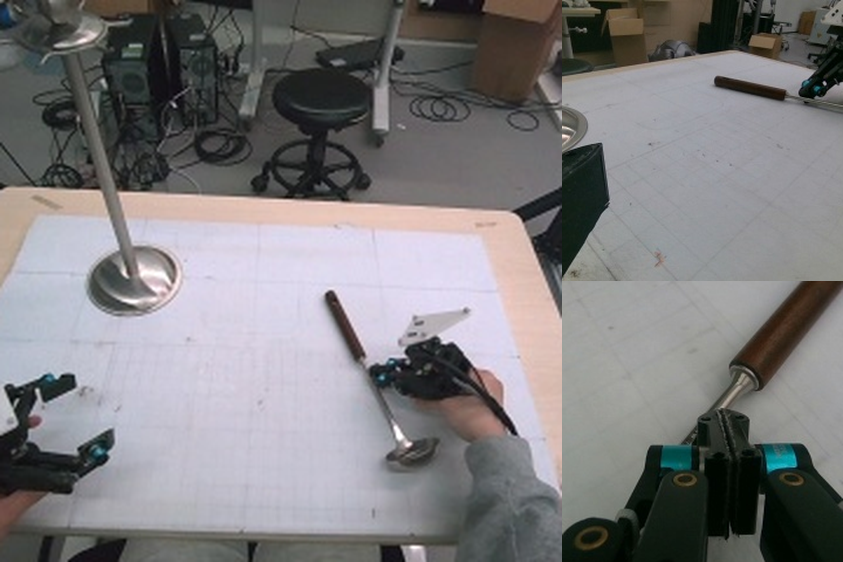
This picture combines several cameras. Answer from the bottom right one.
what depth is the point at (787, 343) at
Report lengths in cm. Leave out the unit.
11.9
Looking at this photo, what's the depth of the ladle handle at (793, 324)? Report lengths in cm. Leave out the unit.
12.1
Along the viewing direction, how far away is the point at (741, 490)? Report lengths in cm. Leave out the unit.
7.4
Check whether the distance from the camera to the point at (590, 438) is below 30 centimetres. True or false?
True
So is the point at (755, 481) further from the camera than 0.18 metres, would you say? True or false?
False
